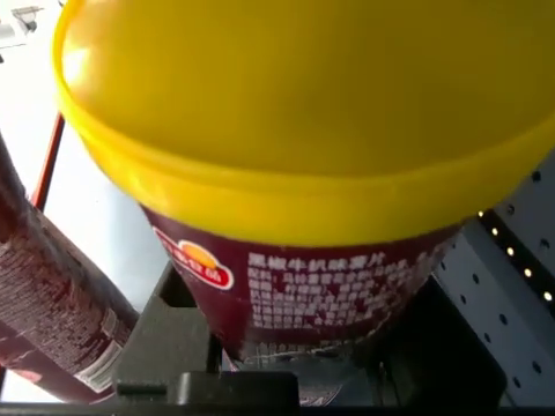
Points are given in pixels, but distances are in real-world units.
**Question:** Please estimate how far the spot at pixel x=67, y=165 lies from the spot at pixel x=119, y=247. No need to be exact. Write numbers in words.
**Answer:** One hundred twenty-four millimetres.

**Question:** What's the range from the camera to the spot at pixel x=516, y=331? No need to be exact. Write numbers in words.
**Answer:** One hundred ninety-seven millimetres.

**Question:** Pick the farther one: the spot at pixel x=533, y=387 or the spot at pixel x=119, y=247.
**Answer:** The spot at pixel x=119, y=247.

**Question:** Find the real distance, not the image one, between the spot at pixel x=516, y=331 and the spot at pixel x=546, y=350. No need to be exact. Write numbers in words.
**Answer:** Sixteen millimetres.

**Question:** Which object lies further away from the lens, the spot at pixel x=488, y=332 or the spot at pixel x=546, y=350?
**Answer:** The spot at pixel x=488, y=332.

